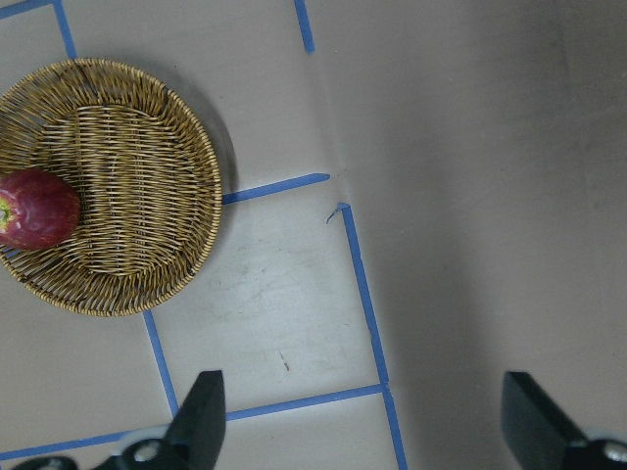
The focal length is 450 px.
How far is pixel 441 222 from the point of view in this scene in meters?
0.46

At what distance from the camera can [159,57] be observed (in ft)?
1.49

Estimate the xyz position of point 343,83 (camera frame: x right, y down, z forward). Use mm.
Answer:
(25, -149, 448)

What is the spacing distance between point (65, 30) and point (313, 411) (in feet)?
1.55

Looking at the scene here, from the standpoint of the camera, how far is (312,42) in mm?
445

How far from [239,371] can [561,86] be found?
1.438 feet

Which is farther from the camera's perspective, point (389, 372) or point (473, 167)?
point (389, 372)

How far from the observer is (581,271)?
0.46 m

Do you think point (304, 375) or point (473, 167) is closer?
point (473, 167)

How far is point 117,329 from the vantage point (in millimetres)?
492

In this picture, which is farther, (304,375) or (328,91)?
(304,375)

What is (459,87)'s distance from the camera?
1.454ft

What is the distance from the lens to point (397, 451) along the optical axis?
49.3cm

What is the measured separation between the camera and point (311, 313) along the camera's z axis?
47.9 cm

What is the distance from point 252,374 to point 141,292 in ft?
0.48

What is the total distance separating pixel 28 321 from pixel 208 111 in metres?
0.30

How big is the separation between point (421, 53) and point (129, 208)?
33.3 cm

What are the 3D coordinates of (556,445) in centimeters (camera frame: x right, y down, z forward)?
(5.9, 5.2, 11.1)

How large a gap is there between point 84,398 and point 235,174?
0.995 ft

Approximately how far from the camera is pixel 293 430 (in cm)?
49.7

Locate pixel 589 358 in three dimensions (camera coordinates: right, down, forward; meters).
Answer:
(0.282, 0.130, 0.470)
